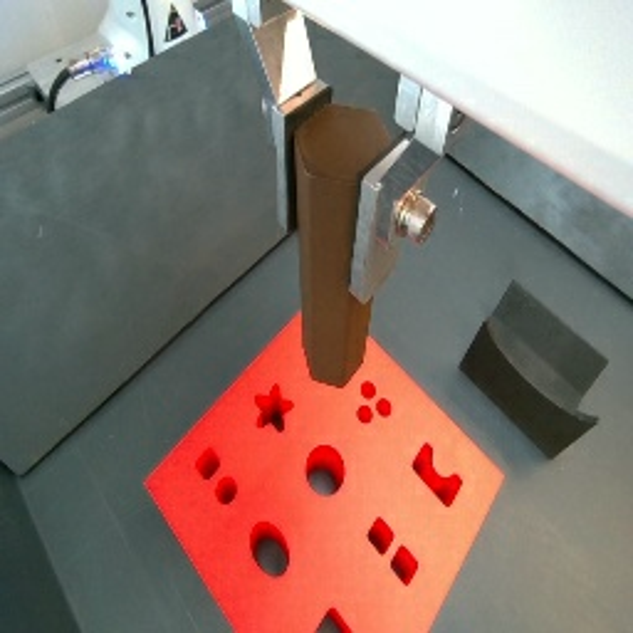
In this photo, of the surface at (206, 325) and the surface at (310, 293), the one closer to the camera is the surface at (310, 293).
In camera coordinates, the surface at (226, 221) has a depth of 468 mm.
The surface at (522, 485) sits 396 mm from the camera.
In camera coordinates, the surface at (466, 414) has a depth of 428 mm.
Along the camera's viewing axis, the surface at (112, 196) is 397 mm out.
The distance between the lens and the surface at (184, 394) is 422 mm.
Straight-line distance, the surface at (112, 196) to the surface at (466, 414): 416 mm.
